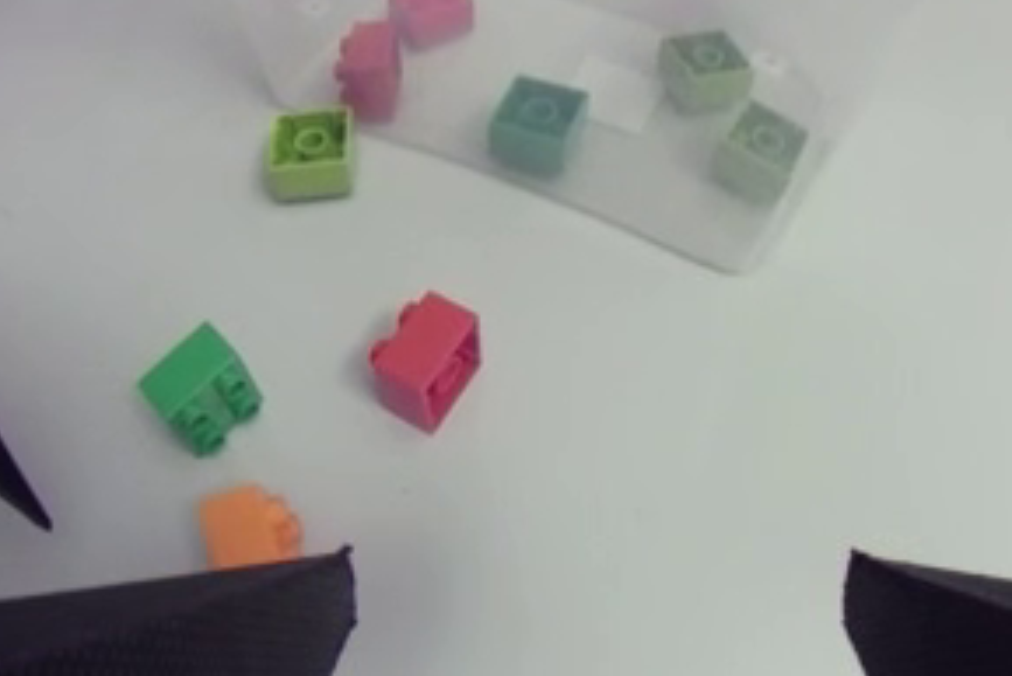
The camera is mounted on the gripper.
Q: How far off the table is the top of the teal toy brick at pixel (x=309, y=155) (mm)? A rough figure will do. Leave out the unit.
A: 22
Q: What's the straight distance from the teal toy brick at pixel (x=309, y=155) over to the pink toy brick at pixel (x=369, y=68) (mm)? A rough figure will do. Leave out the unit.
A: 41
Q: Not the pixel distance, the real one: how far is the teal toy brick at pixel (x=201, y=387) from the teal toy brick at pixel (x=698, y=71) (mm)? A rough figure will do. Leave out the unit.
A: 177
